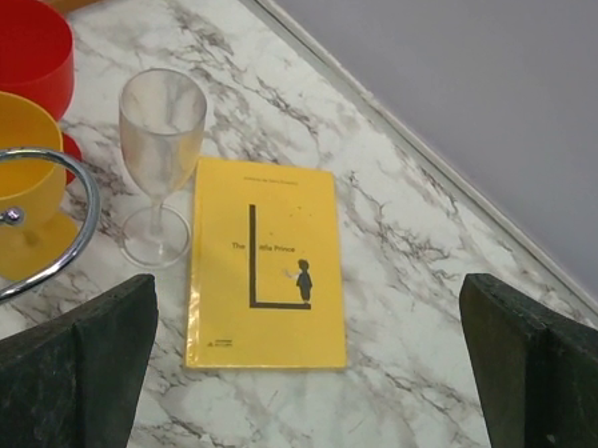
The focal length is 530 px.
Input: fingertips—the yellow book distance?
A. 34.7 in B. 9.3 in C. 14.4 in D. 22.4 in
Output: C. 14.4 in
